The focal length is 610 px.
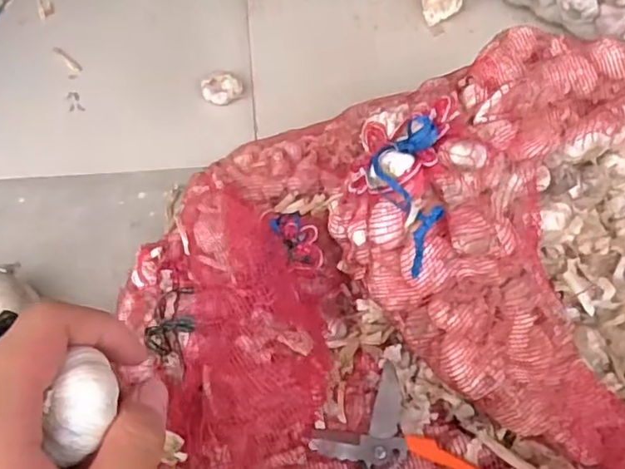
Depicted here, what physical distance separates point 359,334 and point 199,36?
0.571m

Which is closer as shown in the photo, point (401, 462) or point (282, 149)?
point (401, 462)

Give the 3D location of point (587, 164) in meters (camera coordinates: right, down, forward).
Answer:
(0.316, -0.081, 0.719)

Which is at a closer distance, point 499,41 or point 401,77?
point 499,41

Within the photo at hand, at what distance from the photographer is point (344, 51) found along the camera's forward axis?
1.008 meters

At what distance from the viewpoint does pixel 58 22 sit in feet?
3.305

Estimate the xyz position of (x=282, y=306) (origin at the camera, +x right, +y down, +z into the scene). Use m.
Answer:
(-0.035, 0.084, 0.704)

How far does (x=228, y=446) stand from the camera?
62.6 centimetres

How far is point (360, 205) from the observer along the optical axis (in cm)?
66.1

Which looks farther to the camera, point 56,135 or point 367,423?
point 56,135

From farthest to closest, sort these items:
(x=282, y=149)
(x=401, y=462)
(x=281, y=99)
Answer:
(x=281, y=99)
(x=282, y=149)
(x=401, y=462)

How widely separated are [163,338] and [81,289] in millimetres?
168

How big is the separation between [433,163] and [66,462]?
46.5 centimetres

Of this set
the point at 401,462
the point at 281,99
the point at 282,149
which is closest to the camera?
the point at 401,462

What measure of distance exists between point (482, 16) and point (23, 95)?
0.751m

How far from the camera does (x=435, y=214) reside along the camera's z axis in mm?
570

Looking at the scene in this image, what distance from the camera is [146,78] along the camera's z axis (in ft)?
3.097

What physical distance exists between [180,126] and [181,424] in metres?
0.461

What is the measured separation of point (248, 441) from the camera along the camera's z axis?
2.087 feet

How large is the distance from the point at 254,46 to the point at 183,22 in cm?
12.7

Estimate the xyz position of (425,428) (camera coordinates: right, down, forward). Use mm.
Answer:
(119, 206, 650)

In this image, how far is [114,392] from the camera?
0.726ft

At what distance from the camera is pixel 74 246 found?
2.667ft
